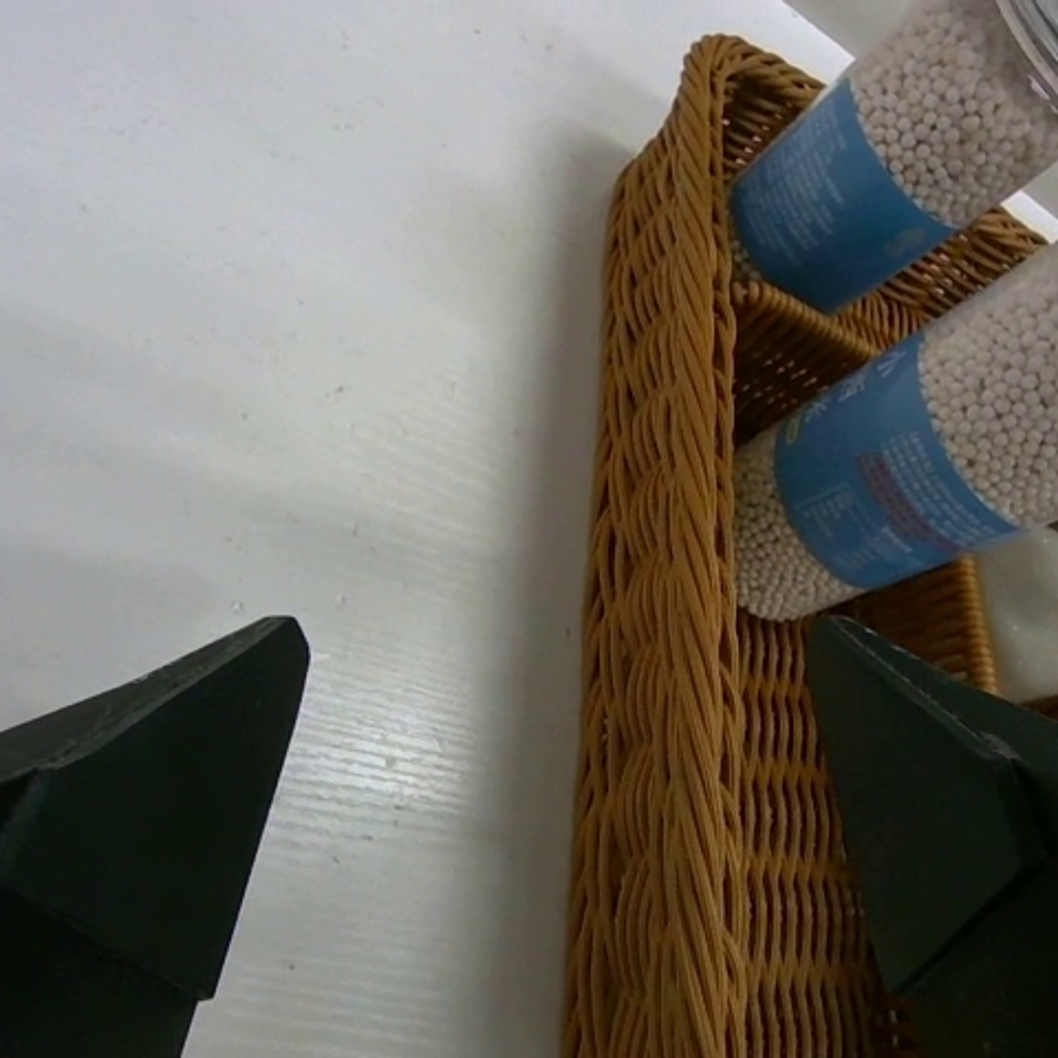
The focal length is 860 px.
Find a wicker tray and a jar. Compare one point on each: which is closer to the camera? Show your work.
Wicker tray: pixel (719, 942), depth: about 16.1 cm
Jar: pixel (970, 100), depth: about 21.7 cm
Comparison: 16.1 < 21.7
Answer: wicker tray
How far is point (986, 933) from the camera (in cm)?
8.2
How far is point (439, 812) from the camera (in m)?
0.206
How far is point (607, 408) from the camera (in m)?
0.271
